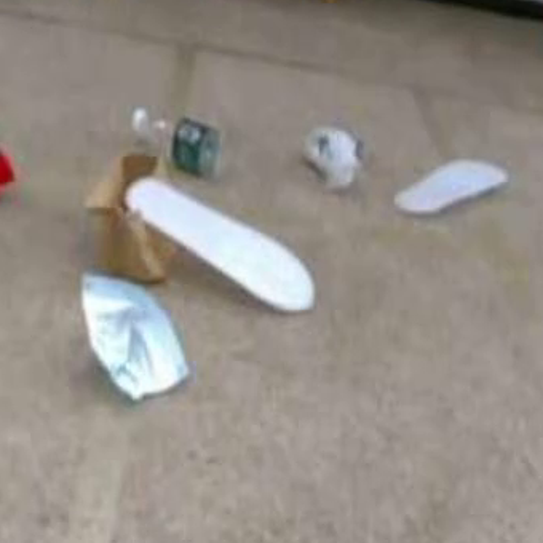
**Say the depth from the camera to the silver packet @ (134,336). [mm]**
It's 885 mm away.

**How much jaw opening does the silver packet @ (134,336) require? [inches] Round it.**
Somewhere near 4 in.

